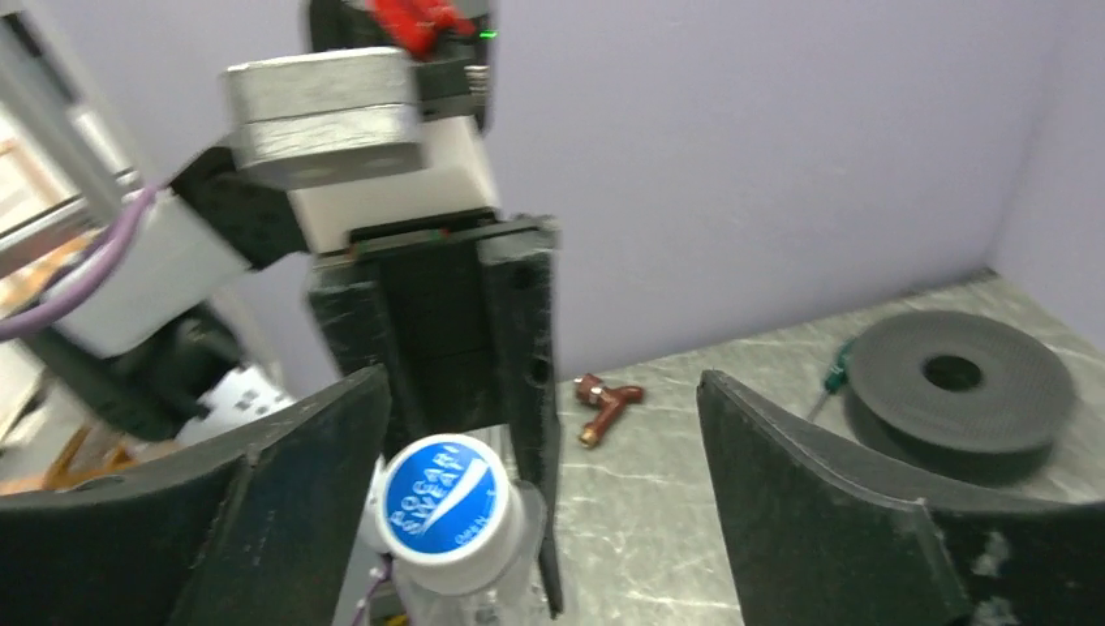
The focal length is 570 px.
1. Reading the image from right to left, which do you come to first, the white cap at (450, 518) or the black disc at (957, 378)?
the black disc
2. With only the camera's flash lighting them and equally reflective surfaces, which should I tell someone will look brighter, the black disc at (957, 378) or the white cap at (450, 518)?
the white cap
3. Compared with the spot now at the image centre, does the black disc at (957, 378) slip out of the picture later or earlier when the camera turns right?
later
